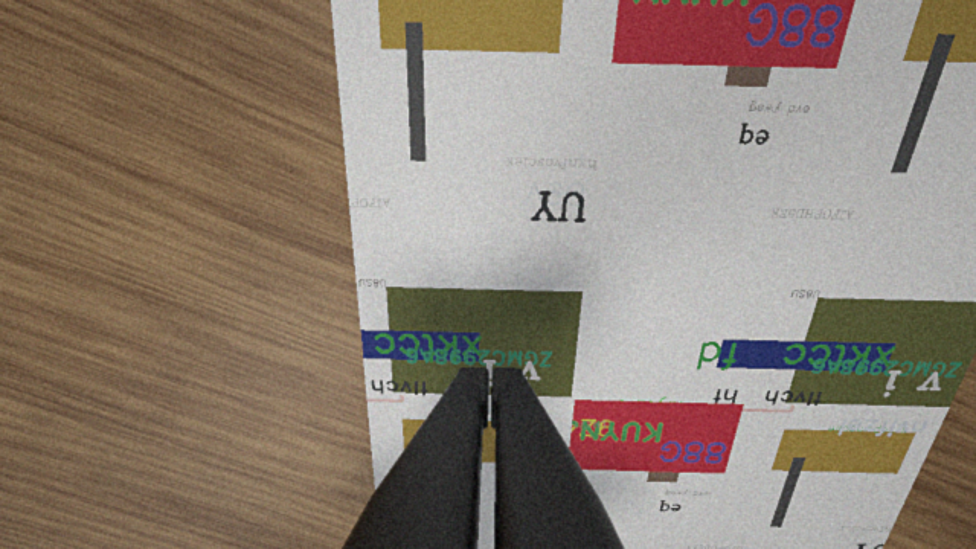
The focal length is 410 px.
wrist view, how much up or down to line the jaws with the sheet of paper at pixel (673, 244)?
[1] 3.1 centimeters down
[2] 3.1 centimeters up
2
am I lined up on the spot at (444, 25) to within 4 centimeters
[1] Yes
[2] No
2
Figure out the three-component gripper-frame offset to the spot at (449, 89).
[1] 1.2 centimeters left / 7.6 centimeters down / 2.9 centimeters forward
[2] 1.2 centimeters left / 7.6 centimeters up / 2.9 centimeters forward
2
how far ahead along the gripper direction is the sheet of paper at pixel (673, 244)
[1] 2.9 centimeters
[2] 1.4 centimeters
1
